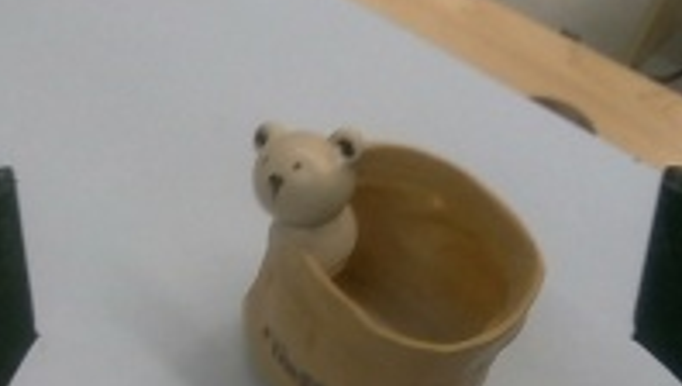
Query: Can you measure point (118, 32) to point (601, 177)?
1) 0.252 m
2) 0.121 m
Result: 1
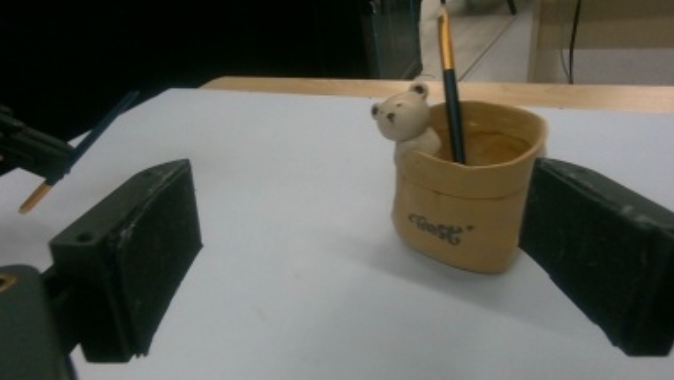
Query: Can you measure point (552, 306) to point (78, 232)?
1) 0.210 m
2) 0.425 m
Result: 1
